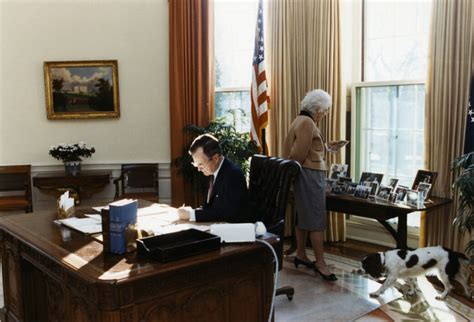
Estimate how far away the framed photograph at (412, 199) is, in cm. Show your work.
Opposite edges: (412, 190), (413, 206)
True span: about 14.6 cm
Span in the image = sqrt((413 - 412)^2 + (206 - 190)^2) = 16 px
Focal length: about 490 px
Depth = focal length * true span / span in the image = 490 * 14.6 / 16 = 447.1 cm
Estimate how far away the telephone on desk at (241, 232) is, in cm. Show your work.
Opposite edges: (210, 232), (266, 230)
True span: about 28.2 cm
Span in the image = sqrt((266 - 210)^2 + (232 - 230)^2) = 56 px
Depth = focal length * true span / span in the image = 490 * 28.2 / 56 = 246.8 cm
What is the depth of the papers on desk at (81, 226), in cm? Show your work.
Opposite edges: (54, 221), (101, 224)
True span: about 28.3 cm
Span in the image = sqrt((101 - 54)^2 + (224 - 221)^2) = 47 px
Depth = focal length * true span / span in the image = 490 * 28.3 / 47 = 295.0 cm
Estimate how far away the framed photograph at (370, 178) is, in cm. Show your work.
Opposite edges: (360, 177), (382, 178)
True span: about 21.7 cm
Span in the image = sqrt((382 - 360)^2 + (178 - 177)^2) = 22 px
Depth = focal length * true span / span in the image = 490 * 21.7 / 22 = 483.3 cm
